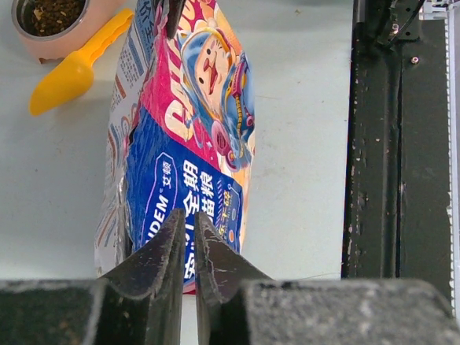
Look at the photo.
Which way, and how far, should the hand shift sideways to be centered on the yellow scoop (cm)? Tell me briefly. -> Looks like 18.1 cm left.
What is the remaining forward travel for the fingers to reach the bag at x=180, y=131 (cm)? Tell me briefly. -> Still 8.7 cm.
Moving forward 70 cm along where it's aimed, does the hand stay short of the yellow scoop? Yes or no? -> no
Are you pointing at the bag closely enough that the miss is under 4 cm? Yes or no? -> yes
